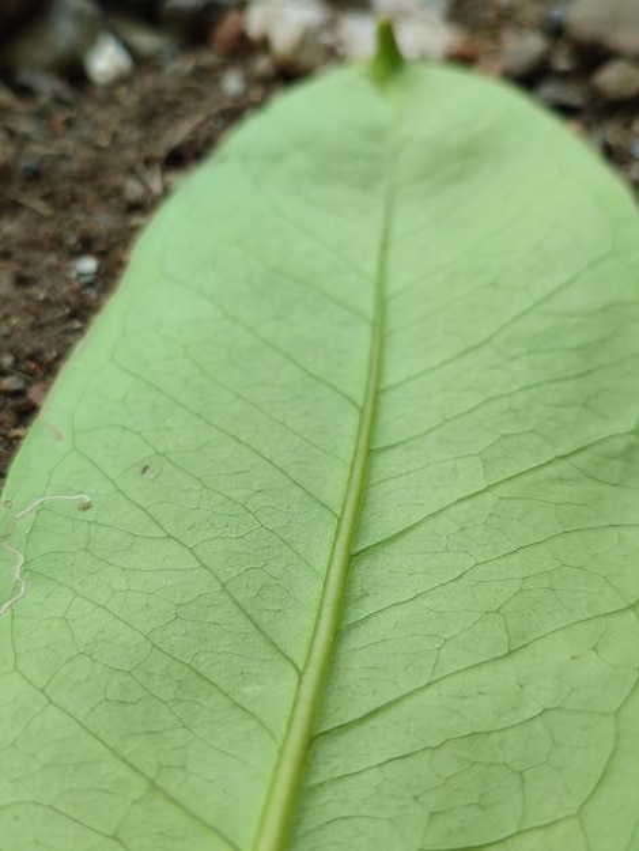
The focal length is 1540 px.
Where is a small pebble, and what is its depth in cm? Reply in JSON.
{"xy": [106, 60], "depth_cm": 30.4}
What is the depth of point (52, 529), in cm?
20.8
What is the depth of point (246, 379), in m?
0.223
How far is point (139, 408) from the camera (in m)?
0.220
